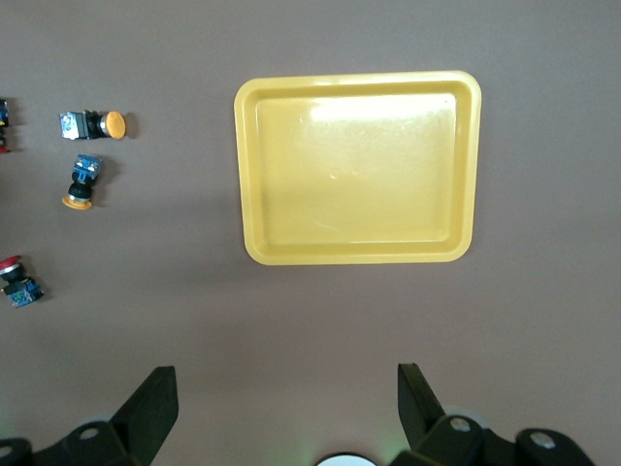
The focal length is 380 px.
the yellow tray at (247,165) depth from viewpoint - 0.538 m
the spot at (15,139) depth from viewpoint - 0.564 m
the spot at (340,368) depth from viewpoint - 0.631 m
